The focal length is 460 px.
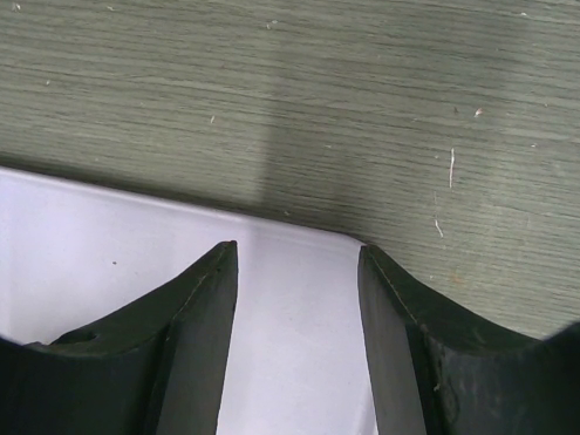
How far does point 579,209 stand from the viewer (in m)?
0.187

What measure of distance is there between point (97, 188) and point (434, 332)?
17.8cm

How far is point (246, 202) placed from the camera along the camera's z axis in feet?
0.685

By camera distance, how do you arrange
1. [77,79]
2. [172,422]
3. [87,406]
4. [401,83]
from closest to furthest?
[87,406] < [172,422] < [401,83] < [77,79]

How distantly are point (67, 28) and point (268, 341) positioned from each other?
0.557 ft

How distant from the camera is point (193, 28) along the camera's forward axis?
0.196 metres

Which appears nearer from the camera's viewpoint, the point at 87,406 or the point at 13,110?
the point at 87,406

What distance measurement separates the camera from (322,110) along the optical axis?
7.68 inches

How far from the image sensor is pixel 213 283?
4.36 inches

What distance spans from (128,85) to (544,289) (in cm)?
20.4

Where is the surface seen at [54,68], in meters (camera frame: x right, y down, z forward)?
(-0.108, -0.068, 0.209)

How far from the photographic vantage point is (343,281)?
20.8 centimetres

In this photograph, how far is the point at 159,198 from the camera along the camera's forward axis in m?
0.213

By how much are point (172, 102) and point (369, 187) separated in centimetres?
9.5

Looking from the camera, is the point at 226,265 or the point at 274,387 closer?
the point at 226,265

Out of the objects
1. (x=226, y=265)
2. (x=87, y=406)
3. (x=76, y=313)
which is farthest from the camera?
(x=76, y=313)

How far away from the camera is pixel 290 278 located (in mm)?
212

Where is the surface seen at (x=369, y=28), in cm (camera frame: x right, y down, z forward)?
(3.3, -7.8, 18.5)

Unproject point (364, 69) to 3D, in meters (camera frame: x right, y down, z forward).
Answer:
(0.031, -0.062, 0.189)

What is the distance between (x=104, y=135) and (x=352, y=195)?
0.382 feet

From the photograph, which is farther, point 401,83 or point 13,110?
point 13,110

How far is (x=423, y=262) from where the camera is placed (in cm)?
20.2

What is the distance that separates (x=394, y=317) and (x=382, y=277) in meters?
0.021
